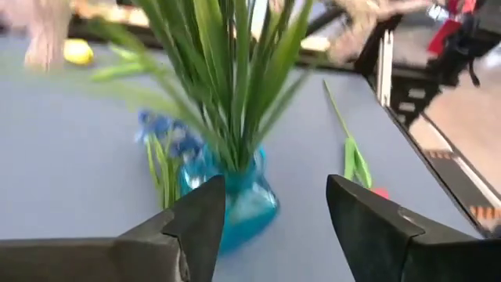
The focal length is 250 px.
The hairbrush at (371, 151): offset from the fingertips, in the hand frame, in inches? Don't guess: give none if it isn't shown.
none
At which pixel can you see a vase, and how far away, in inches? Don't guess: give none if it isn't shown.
(234, 195), 7.5 inches
